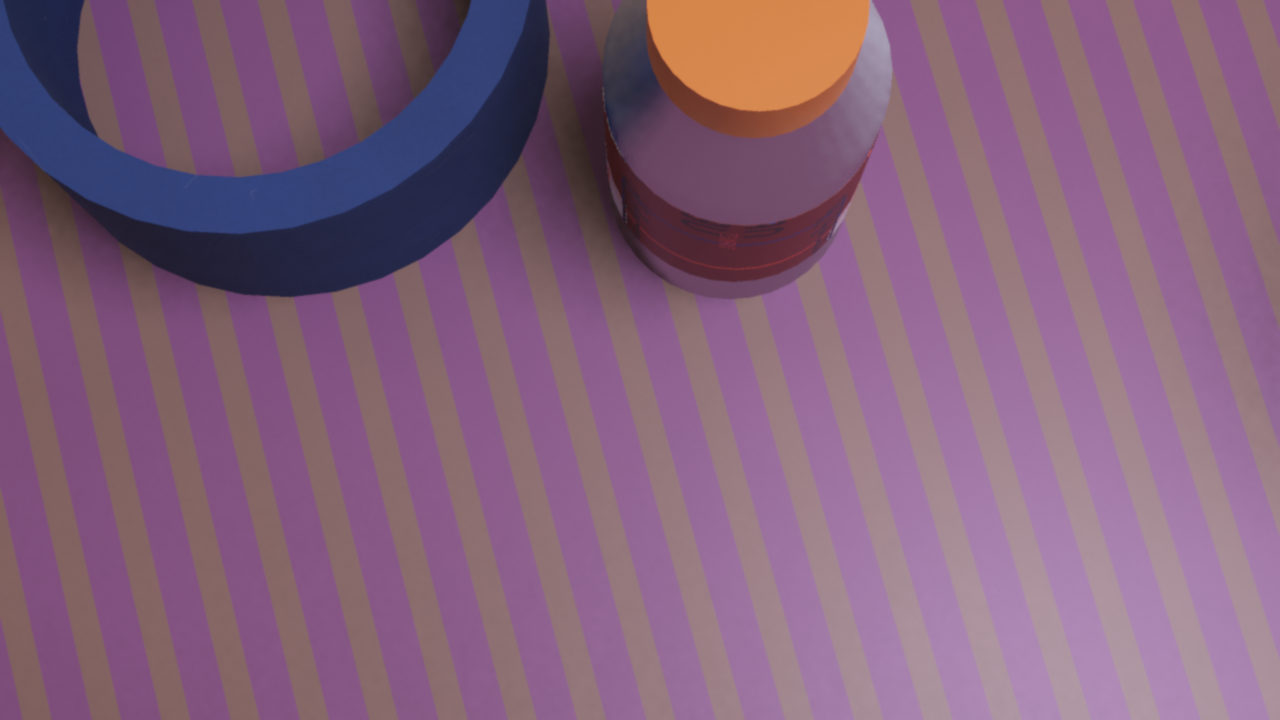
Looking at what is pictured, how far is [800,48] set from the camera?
0.930 feet

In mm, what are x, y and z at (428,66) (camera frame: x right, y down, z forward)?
(-38, -53, 380)

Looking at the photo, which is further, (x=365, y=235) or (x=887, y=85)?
(x=365, y=235)

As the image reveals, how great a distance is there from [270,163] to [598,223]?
0.06 metres

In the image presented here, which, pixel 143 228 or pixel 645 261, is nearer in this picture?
pixel 143 228

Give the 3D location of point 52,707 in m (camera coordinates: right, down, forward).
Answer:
(-0.100, 0.059, 0.360)

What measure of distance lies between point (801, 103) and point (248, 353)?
0.428 ft

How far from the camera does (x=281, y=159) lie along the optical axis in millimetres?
377

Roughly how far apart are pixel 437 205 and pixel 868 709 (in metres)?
0.11

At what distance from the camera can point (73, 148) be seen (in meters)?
0.33

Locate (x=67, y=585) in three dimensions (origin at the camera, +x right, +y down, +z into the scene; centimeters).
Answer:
(-9.8, 3.9, 36.3)

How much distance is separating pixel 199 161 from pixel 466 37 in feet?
0.23

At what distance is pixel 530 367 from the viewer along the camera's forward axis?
1.215 feet

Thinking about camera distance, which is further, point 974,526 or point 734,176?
point 974,526

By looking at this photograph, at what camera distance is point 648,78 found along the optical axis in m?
0.30

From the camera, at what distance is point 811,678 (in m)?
0.36

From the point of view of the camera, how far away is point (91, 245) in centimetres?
37.4

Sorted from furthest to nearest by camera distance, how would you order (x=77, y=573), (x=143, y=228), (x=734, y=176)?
1. (x=77, y=573)
2. (x=143, y=228)
3. (x=734, y=176)

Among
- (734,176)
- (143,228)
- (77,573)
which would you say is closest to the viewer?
(734,176)

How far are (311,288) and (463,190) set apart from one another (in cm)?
3.4

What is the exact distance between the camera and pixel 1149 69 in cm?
38.0

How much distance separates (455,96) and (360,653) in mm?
99

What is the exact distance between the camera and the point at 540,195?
37.6 cm
